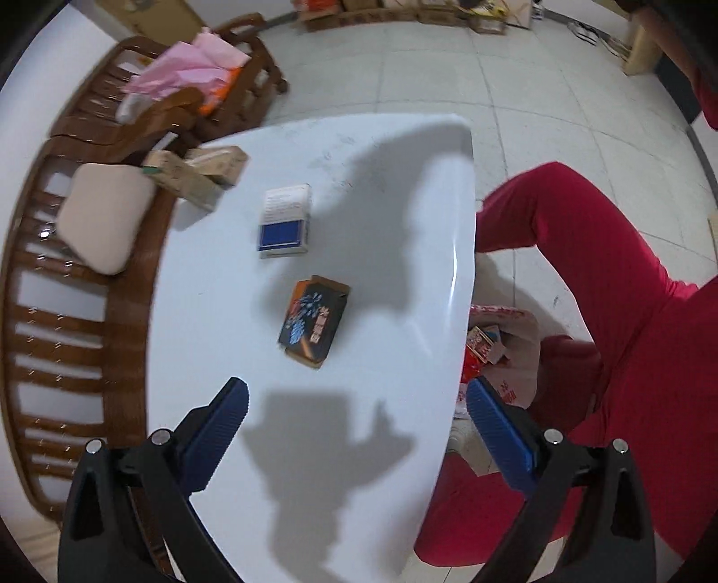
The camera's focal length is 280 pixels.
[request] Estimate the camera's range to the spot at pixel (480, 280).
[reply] About 753 millimeters.
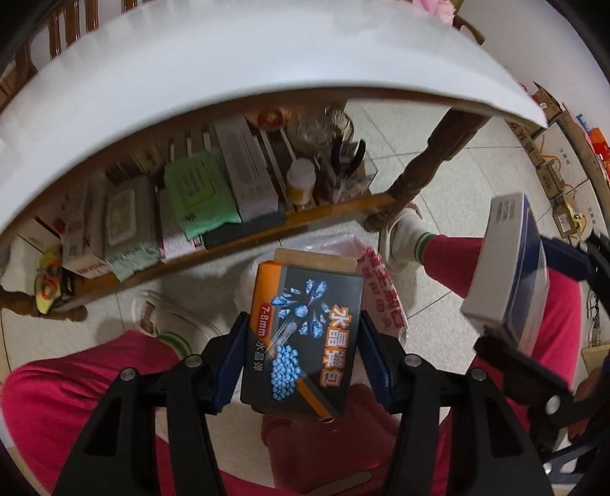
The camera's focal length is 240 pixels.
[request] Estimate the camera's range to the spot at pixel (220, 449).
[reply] About 428 millimeters.
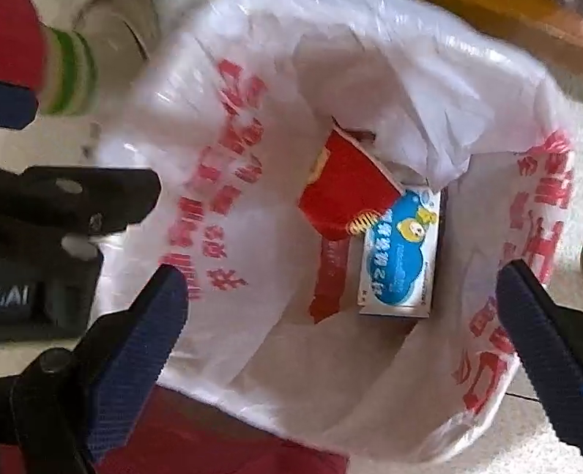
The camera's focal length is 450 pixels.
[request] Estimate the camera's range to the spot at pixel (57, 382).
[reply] About 76 millimeters.
